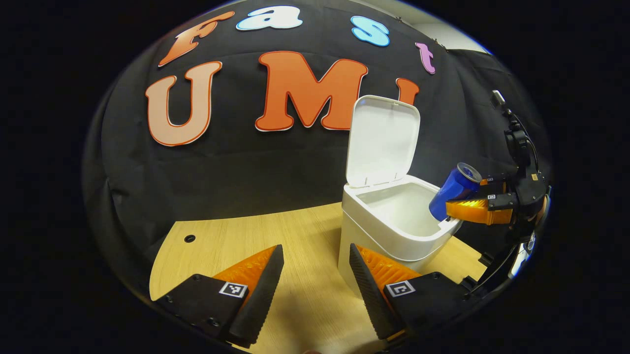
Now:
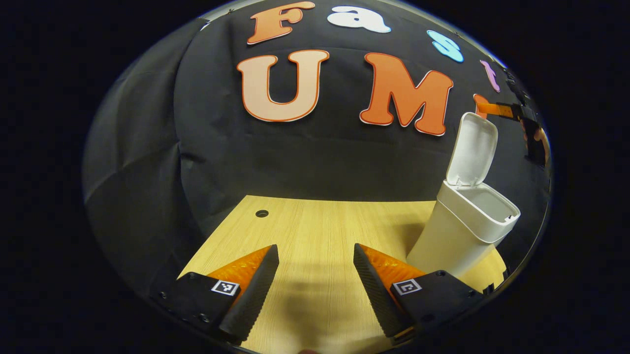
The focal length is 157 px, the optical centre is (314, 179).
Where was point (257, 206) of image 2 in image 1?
[185, 231]
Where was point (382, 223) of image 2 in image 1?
[308, 231]
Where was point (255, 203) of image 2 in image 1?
[183, 229]
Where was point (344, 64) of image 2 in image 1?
[238, 71]
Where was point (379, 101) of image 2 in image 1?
[275, 104]
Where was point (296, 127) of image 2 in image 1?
[197, 147]
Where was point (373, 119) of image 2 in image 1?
[271, 125]
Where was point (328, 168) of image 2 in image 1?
[236, 184]
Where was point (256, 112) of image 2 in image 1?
[160, 138]
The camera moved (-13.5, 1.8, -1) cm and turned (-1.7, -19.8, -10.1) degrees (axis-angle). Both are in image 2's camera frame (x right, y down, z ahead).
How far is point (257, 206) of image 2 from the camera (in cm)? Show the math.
Match in image 1: (185, 231)
Lens distortion: too large to triangulate
Estimated depth ≈ 60.3 cm
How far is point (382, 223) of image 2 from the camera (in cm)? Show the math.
Match in image 1: (308, 231)
Lens distortion: too large to triangulate
Estimated depth ≈ 54.0 cm
